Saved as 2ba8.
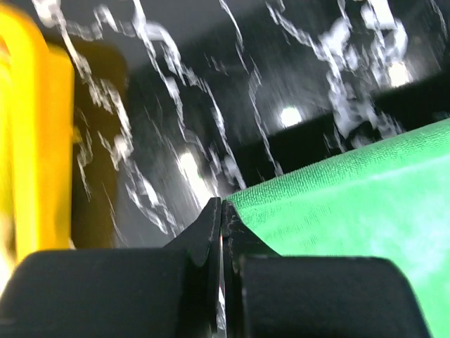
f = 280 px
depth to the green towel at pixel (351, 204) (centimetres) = 16.6
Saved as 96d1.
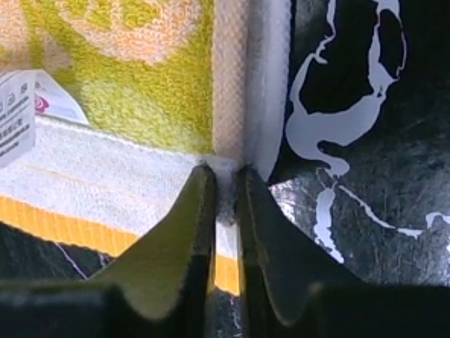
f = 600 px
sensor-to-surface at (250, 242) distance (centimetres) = 11.3
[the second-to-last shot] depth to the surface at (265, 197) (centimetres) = 14.7
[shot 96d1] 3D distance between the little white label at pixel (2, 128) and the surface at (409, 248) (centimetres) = 10.2
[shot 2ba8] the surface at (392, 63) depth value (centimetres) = 18.0
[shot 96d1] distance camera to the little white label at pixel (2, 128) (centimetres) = 14.2
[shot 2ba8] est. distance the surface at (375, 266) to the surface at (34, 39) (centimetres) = 15.8
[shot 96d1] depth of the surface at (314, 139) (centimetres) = 13.7
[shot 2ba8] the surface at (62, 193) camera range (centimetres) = 19.1
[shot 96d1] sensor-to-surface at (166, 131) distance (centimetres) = 14.4
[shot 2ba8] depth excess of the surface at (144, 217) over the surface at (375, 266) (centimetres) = 18.3
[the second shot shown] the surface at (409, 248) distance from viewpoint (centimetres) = 14.7
